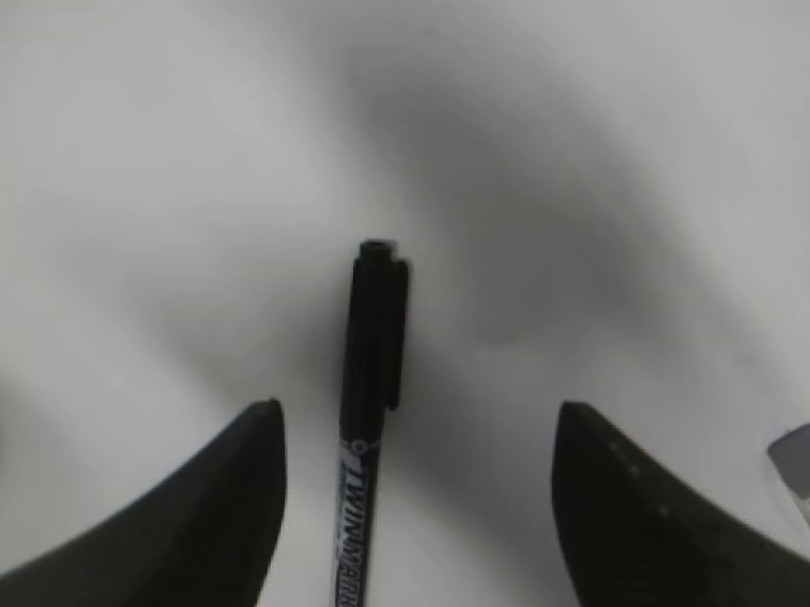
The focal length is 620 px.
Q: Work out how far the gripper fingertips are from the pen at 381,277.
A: 4.3cm away.
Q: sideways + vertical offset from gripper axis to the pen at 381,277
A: Shift 0.8cm to the left and 2.6cm up.
